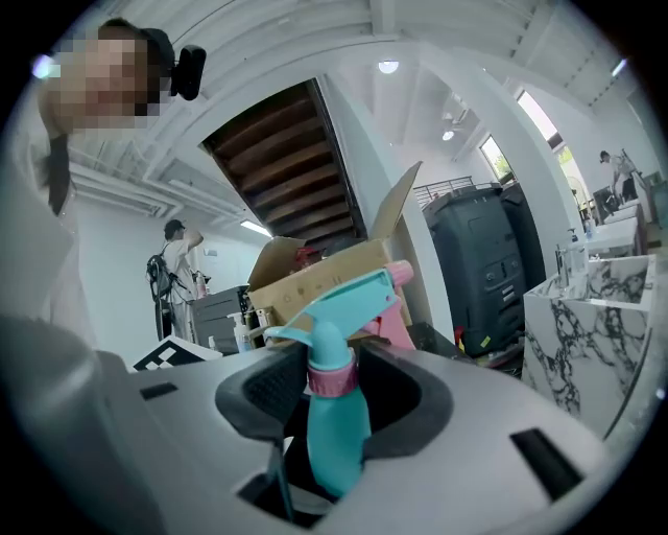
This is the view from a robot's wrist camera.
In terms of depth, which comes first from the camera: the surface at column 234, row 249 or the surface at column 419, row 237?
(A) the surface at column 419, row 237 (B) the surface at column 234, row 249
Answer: A
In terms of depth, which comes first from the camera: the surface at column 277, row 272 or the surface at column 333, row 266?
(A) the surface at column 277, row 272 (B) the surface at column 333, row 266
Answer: B
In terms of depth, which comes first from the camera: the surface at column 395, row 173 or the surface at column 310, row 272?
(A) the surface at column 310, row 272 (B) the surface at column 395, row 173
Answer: A
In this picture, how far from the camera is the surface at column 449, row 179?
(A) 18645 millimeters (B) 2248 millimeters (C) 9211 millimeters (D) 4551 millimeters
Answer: D
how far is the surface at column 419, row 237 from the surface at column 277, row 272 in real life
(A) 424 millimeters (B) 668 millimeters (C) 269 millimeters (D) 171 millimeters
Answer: B
